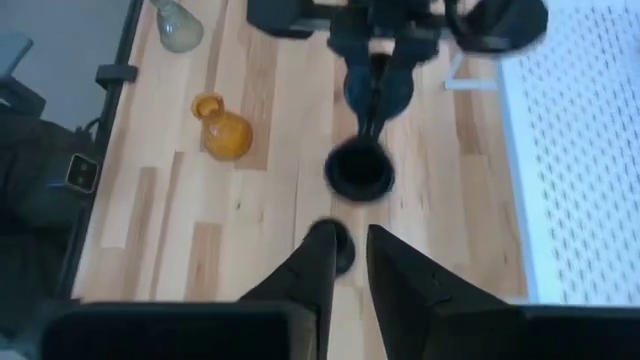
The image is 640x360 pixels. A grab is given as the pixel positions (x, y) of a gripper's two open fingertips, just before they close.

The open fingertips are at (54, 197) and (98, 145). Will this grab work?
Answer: Yes

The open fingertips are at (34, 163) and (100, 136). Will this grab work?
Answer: Yes

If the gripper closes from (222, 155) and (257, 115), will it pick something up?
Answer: No

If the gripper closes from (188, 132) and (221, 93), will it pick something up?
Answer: Yes

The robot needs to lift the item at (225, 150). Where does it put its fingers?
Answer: [[200, 137], [236, 102]]

